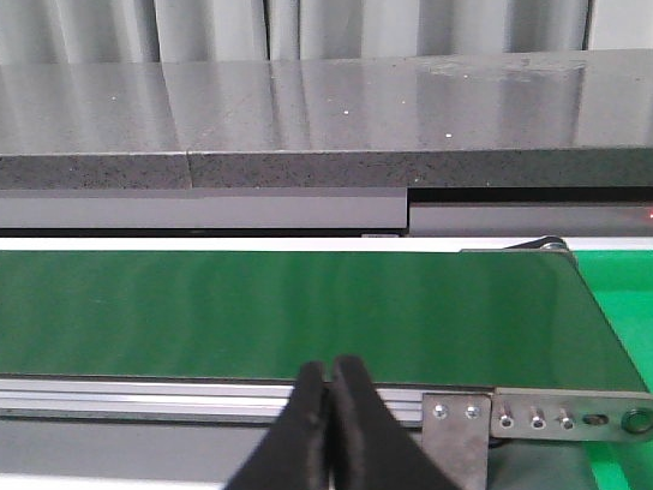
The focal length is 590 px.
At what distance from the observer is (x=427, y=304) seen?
14.48 inches

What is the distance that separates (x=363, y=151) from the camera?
22.77 inches

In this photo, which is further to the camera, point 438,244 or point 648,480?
point 438,244

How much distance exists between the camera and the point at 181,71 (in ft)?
3.49

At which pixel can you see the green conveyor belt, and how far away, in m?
[256,310], 0.369 m

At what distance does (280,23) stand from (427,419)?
3.248ft

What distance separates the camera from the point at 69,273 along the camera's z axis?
0.43 meters

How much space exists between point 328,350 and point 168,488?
120 millimetres

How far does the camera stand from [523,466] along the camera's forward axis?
1.113 ft

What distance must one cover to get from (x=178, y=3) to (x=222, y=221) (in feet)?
2.33

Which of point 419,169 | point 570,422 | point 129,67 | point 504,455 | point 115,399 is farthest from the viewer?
point 129,67

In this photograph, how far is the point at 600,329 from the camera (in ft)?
1.10

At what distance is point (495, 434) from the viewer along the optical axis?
0.970 feet

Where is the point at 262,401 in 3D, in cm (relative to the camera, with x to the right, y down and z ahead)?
(-3.4, 8.2, 30.9)

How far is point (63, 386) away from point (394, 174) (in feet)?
1.21

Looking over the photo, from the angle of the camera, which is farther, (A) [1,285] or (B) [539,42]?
(B) [539,42]

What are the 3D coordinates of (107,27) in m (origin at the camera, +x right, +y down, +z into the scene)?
(-0.446, -0.444, 1.211)

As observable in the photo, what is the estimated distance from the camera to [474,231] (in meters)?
0.62
